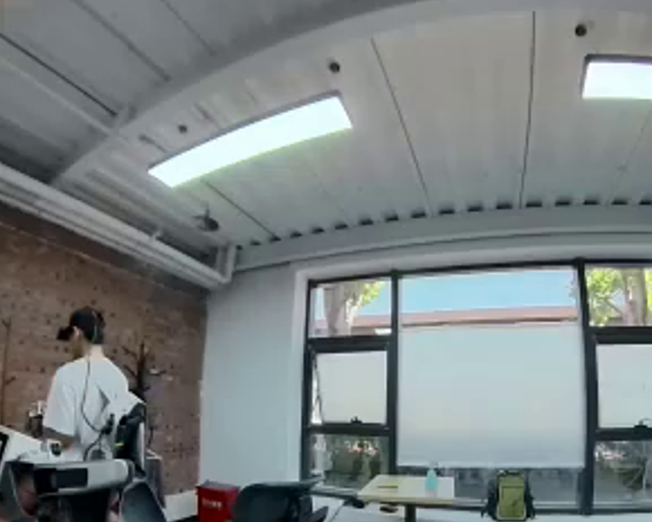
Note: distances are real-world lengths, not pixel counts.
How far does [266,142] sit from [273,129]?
0.103 meters

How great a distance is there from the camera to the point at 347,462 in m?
2.771

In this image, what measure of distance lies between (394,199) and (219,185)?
1366mm

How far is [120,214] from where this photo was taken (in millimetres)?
3030

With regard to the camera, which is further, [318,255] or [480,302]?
[318,255]

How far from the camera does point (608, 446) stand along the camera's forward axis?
1.889 meters

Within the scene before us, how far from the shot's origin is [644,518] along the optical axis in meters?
1.384

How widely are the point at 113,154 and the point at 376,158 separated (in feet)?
5.951

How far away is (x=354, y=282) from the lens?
3.469 metres

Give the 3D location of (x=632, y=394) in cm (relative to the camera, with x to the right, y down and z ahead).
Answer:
(250.0, 92.5, 196.2)

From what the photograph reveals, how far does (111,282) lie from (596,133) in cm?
370.3

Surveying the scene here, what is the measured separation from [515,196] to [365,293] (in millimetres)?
1634

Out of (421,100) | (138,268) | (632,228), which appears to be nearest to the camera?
(421,100)

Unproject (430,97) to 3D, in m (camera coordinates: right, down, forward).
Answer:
(0.540, -0.919, 1.850)

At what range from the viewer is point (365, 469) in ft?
8.793

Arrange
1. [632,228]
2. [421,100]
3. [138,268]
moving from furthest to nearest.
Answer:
[138,268] > [632,228] > [421,100]

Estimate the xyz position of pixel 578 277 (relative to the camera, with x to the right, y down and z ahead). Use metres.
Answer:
(2.165, 0.024, 2.521)

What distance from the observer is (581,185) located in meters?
2.220

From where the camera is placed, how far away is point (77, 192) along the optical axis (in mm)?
2657

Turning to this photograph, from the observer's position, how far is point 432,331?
2.917 m

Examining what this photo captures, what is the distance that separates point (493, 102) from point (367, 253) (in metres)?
1.684

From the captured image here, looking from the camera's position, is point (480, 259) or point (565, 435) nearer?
point (565, 435)

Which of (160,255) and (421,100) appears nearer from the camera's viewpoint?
(421,100)
